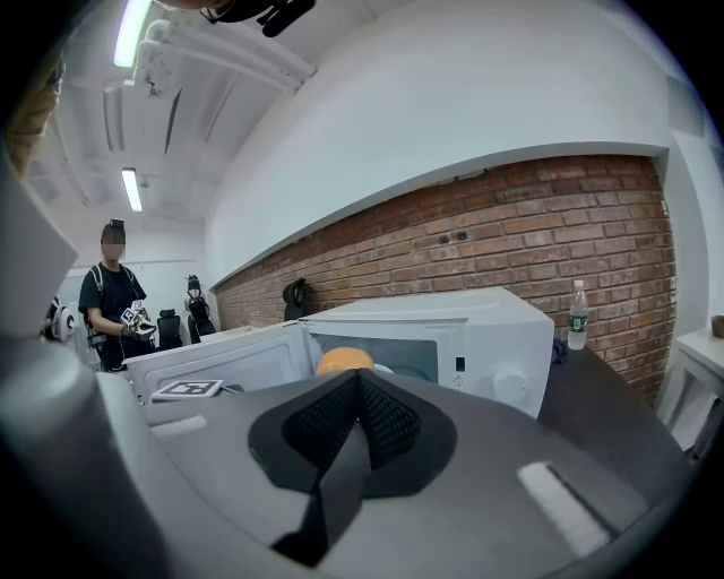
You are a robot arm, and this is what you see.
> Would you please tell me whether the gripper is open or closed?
It looks closed.
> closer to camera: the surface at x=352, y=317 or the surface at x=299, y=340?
surface at x=352, y=317
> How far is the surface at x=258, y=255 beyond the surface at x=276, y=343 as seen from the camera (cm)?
94.3
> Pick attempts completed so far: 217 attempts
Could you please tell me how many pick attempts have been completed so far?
217 attempts
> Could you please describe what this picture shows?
A black gripper is in front of a white microwave with its door open and a rounded orange object near it, in a room with a brick wall and a person standing on the left.
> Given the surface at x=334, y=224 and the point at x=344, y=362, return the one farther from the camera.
surface at x=334, y=224
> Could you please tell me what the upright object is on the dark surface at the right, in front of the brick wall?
It is a clear plastic bottle with a green label.
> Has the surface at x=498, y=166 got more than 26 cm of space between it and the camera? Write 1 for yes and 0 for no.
1
